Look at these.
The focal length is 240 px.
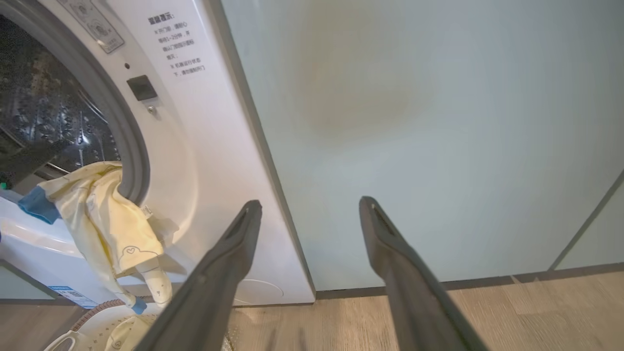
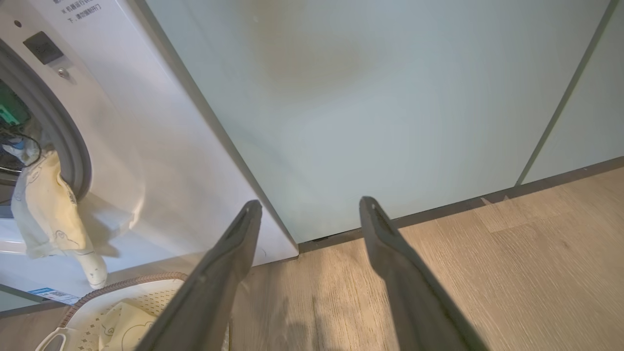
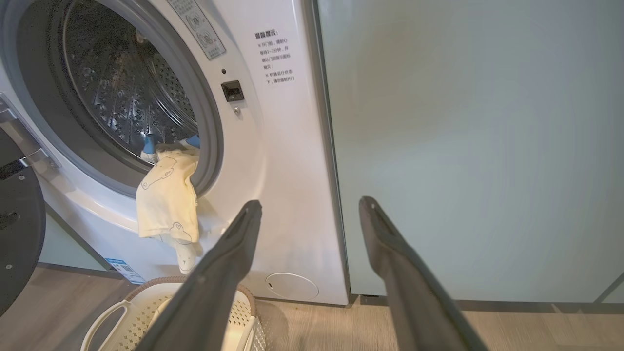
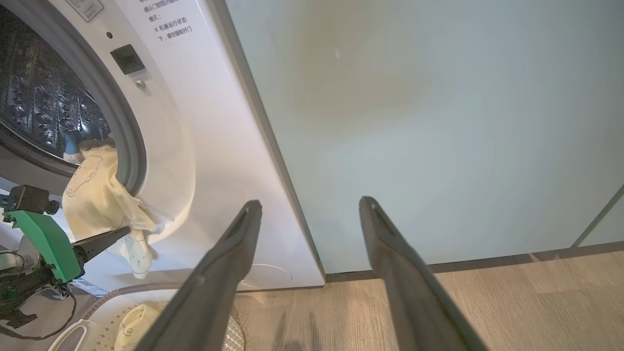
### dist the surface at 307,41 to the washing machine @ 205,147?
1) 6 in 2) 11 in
1)

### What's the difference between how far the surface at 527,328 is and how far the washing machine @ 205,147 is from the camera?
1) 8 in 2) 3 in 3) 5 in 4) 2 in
3)

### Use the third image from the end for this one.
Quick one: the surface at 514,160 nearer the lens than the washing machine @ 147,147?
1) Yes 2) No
2)

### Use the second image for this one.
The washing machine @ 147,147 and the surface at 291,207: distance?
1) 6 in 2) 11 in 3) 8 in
3)

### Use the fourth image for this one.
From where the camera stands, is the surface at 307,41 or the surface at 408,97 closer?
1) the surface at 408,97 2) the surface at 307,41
2)

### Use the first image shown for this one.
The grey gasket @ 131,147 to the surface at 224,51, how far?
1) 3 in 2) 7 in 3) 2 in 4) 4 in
2)

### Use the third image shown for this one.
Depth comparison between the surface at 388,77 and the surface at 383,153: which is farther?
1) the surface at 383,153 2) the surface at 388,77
1)

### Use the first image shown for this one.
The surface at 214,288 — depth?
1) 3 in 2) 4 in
1)

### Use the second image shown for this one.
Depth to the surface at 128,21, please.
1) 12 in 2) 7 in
2)

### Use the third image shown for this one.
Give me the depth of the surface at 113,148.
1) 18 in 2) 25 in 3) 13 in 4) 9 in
1)

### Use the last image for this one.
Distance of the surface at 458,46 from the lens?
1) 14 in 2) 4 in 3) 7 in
3)

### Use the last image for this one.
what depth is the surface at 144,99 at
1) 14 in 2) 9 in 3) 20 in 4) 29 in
2)

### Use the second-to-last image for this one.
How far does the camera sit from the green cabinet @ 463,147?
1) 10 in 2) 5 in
1)

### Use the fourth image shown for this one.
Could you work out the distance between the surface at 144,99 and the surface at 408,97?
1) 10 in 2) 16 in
1)

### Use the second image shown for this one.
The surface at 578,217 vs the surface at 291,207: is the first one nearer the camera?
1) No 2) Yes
1)

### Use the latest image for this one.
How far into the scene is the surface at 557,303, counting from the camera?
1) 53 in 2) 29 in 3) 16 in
3)

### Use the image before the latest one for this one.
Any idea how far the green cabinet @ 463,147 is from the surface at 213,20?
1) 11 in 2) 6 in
1)

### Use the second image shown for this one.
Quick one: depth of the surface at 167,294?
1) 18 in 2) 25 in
1)

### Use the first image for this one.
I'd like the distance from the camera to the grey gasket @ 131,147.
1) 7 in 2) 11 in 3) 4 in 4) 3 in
2)

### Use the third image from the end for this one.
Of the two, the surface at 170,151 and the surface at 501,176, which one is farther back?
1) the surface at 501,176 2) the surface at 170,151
1)

